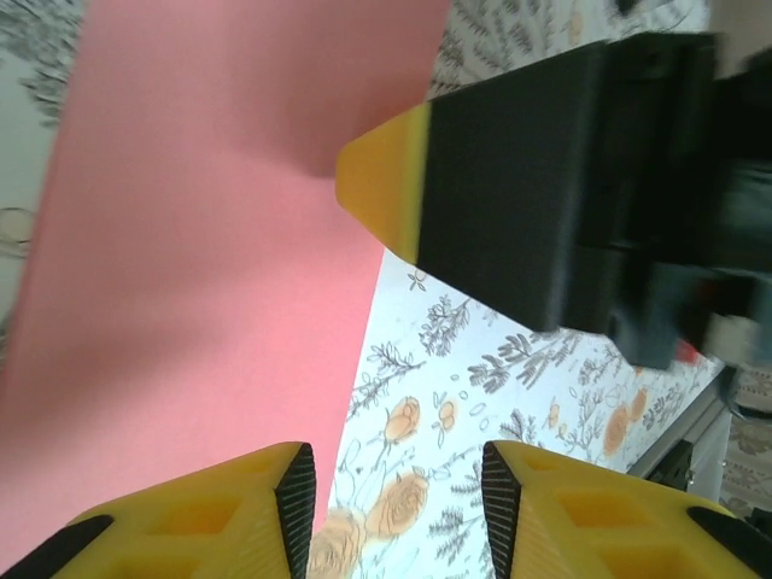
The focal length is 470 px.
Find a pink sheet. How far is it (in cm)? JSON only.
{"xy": [199, 282], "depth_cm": 12.2}
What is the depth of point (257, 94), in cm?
12.3
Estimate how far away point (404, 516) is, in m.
0.195
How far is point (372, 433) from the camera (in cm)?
17.4
